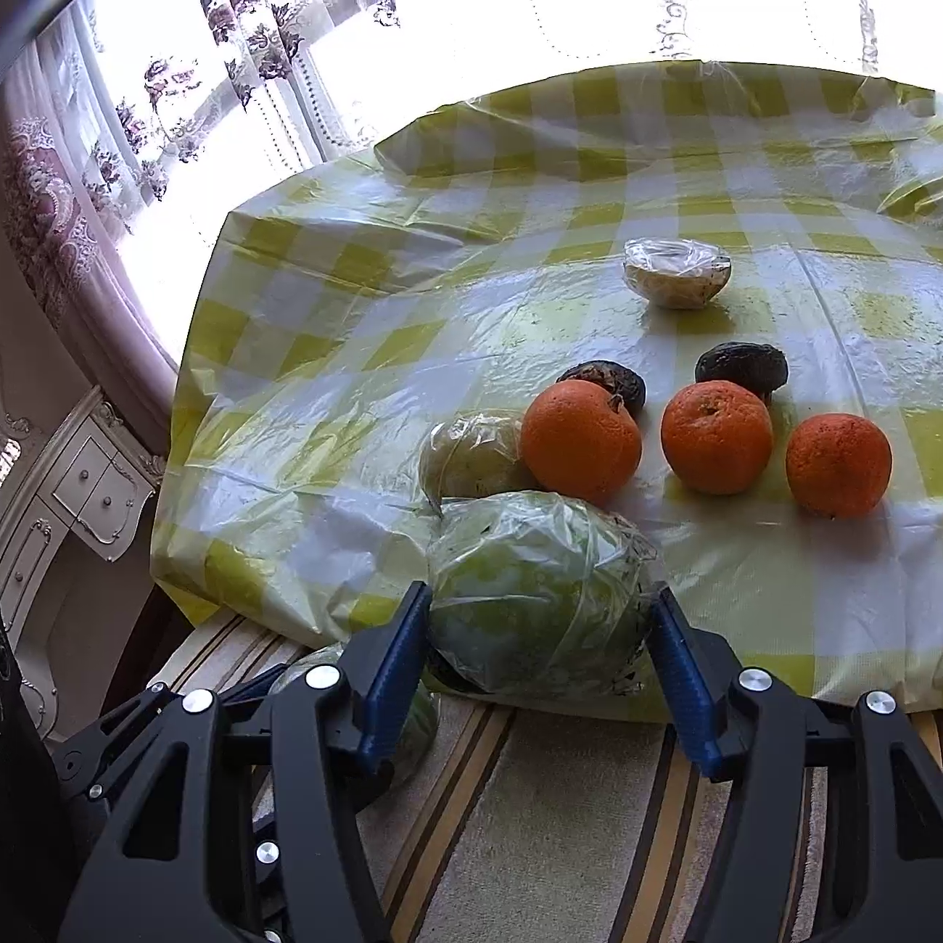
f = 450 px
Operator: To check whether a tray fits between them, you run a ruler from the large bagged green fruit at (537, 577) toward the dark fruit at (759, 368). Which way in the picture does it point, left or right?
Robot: Right.
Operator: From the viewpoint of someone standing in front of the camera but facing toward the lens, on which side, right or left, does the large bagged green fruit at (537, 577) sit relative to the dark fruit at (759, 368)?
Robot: Right.
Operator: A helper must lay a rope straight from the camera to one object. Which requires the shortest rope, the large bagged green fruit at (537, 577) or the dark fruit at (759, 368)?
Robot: The large bagged green fruit.
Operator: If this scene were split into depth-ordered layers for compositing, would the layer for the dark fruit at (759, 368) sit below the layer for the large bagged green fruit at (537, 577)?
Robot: Yes.
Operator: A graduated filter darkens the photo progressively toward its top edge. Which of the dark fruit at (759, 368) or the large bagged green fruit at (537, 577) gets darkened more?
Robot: The dark fruit.
